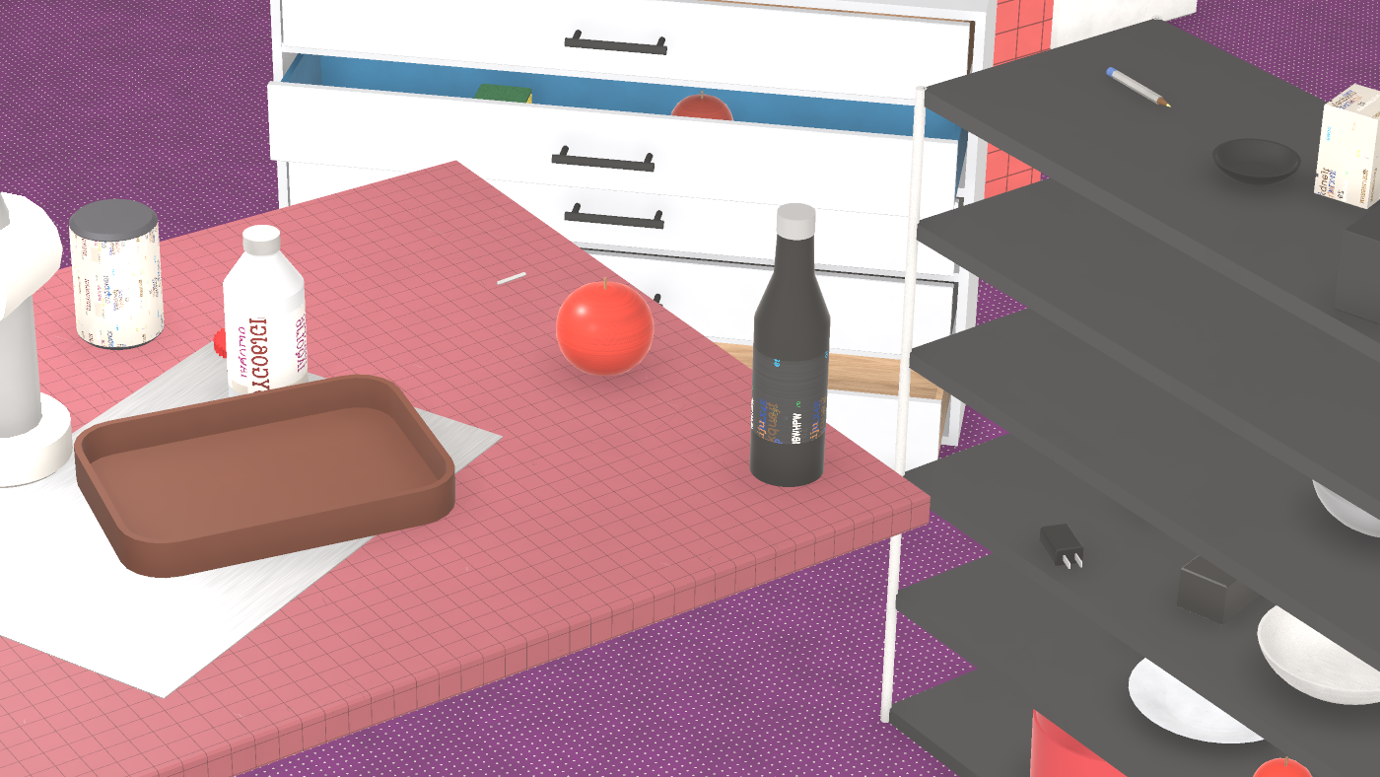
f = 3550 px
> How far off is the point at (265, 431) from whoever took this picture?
2.9 meters
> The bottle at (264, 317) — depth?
2.9 meters
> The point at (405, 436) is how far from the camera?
2.9 meters
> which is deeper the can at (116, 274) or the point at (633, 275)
the point at (633, 275)
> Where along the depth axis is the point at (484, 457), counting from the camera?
2.9 meters
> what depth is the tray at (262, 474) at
2.8 meters
